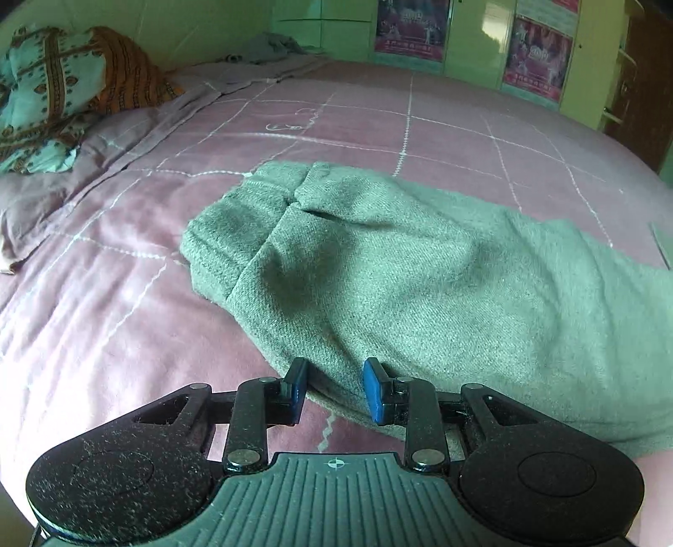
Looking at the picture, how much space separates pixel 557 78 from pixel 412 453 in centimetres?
233.4

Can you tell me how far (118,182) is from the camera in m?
0.322

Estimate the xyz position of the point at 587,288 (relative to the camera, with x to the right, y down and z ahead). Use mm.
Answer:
(209, -9, 208)

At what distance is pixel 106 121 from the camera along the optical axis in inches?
15.69

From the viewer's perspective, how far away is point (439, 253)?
0.679ft

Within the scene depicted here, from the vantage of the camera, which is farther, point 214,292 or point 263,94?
point 263,94

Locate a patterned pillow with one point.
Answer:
(50, 92)

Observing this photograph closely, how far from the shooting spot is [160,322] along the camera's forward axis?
181mm

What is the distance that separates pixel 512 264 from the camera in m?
0.223

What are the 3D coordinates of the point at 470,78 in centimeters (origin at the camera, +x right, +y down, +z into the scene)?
(79.7, -135.0, 147.6)

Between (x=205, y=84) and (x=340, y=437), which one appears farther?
(x=205, y=84)

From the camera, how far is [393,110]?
51.0 cm

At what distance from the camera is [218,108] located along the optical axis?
0.513 metres

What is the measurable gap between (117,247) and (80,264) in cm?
4.3

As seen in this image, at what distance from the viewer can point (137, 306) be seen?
18.8 cm

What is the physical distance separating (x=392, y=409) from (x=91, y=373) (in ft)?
0.596

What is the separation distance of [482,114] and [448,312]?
0.621m

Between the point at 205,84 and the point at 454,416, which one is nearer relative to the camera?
the point at 454,416
